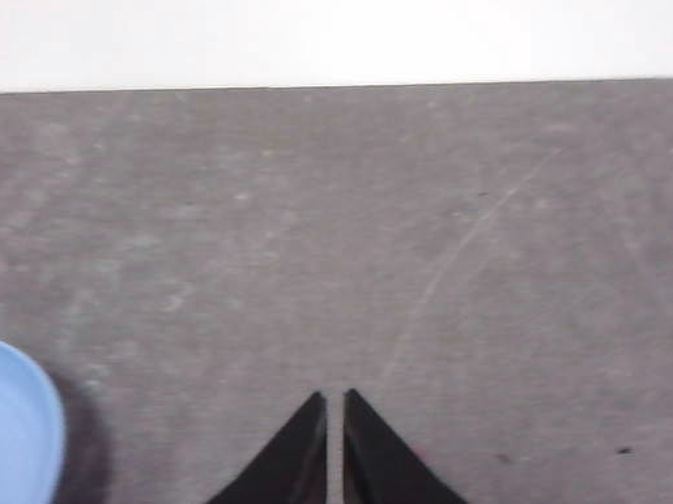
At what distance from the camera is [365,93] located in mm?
649

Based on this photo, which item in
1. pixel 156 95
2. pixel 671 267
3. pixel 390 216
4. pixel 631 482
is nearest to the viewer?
pixel 631 482

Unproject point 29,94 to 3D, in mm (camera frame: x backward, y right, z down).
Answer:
(-658, -339, -174)

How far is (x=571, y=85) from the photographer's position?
2.167 ft

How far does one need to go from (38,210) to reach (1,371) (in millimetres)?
194

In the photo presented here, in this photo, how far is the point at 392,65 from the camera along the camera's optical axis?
65.8 cm

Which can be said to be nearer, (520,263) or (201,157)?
(520,263)

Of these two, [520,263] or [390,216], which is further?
[390,216]

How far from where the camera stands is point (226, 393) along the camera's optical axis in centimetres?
28.1

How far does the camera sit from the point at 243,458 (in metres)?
0.249

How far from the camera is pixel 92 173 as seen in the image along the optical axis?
1.602 ft

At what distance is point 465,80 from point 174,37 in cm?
32.1

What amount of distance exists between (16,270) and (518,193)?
351 millimetres

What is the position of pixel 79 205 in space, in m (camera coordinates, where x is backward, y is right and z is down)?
(-0.442, -0.192, -0.035)

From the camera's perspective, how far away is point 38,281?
36.0 centimetres

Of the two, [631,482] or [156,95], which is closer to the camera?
[631,482]

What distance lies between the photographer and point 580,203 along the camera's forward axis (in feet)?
1.427

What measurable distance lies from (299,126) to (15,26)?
0.332m

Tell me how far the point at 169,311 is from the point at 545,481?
212mm

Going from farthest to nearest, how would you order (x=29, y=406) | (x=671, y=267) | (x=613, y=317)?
(x=671, y=267), (x=613, y=317), (x=29, y=406)

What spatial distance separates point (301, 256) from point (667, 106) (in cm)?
44.2

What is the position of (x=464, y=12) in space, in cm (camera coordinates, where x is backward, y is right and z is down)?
(-62.7, 13.4, -25.0)

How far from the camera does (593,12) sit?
62.7 centimetres
